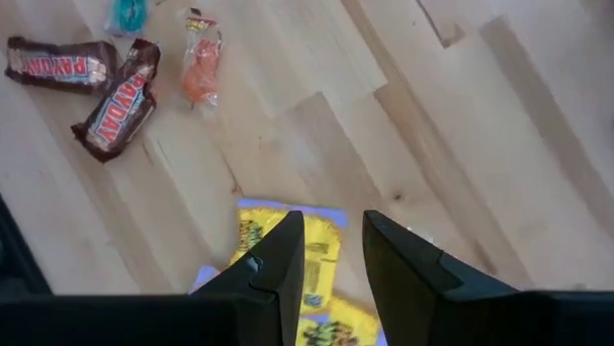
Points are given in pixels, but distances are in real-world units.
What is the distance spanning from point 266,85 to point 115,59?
0.396 ft

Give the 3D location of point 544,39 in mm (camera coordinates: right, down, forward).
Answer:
(158, -88, 215)

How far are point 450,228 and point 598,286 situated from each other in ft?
0.337

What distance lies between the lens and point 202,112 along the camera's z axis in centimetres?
24.8

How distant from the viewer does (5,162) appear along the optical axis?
0.893ft

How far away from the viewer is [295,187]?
0.792 feet

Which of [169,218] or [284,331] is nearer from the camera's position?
[284,331]

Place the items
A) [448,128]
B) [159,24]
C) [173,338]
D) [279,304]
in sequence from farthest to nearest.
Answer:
[159,24], [448,128], [279,304], [173,338]

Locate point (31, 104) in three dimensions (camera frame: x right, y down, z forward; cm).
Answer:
(-22.4, -5.6, 26.7)

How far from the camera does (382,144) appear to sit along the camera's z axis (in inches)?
9.12

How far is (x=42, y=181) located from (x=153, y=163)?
0.324 ft

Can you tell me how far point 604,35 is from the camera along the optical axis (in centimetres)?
21.0

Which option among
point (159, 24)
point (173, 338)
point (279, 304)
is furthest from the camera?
point (159, 24)

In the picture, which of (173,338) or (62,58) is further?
(62,58)

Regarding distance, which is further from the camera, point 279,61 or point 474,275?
point 279,61

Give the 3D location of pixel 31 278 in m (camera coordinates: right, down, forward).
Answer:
(-0.228, 0.088, 0.272)

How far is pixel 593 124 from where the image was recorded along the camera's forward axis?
21.3 cm

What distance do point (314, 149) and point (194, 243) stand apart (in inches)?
4.60

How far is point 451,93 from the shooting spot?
22.4cm

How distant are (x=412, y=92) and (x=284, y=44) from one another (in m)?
0.097

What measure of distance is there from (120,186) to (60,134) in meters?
0.067

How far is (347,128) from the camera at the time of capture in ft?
0.770

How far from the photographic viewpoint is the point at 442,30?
0.733 ft
